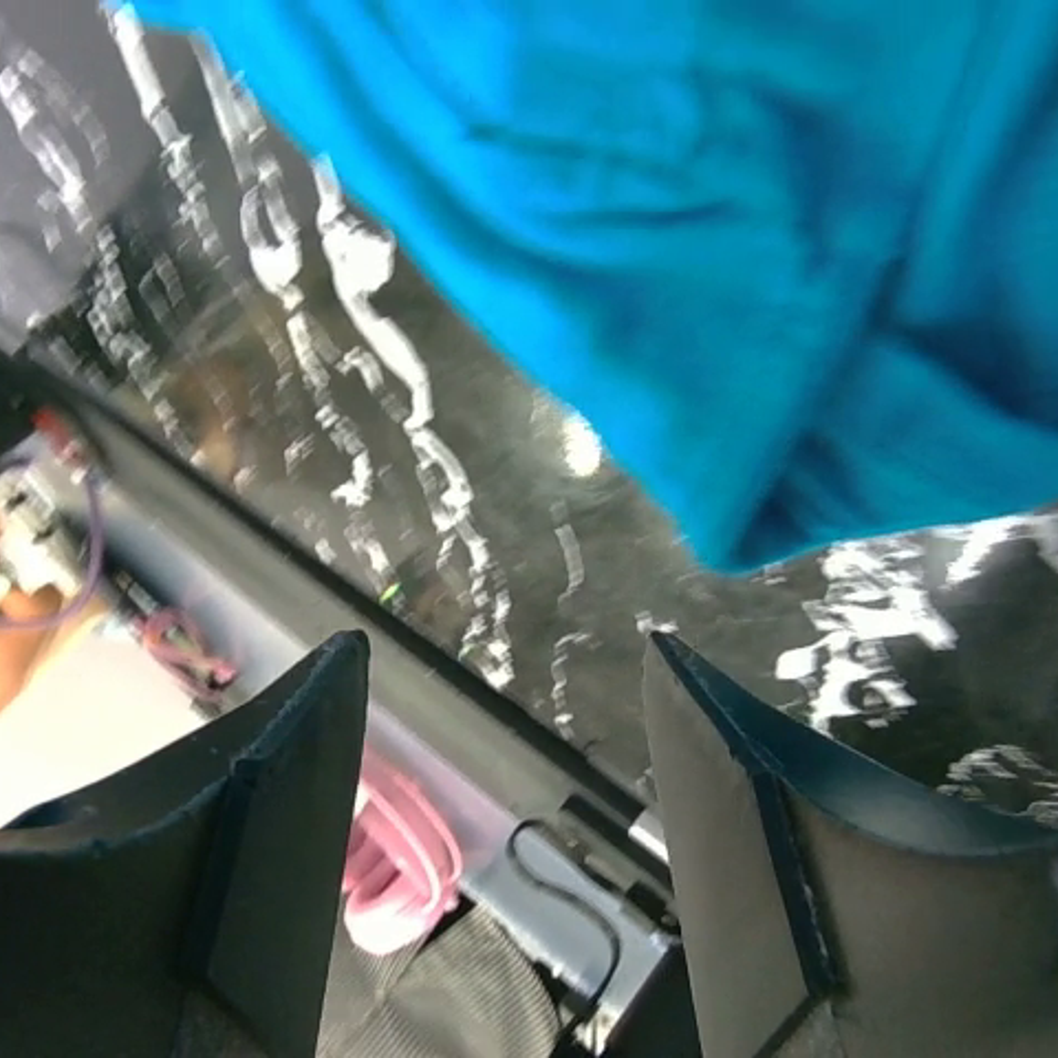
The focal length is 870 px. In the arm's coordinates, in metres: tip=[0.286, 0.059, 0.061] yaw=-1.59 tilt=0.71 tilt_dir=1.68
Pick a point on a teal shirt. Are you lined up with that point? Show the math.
Teal shirt: pixel (854, 263)
Going straight down, the gripper lands at: (689, 456)
Gap right in the image ≈ 0.021 m
Gap up in the image ≈ 0.065 m
Image right, in the arm's axes = (cos(yaw), sin(yaw)) = (cos(-1.59), sin(-1.59)) = (-0.019, -1.000)
Image up, in the arm's axes = (-sin(yaw), cos(yaw)) = (1.000, -0.019)
Move = gap right × image right + gap up × image up = 0.021 × (-0.019, -1.000) + 0.065 × (1.000, -0.019) = (0.065, -0.022) m
New position = tip + move = (0.286, 0.059) + (0.065, -0.022) = (0.351, 0.037) m
Length of the move = √(0.065² + (-0.022)²) = 0.069 m
Lined up (within 0.02 m)? 0.069 ≥ 0.02, so no
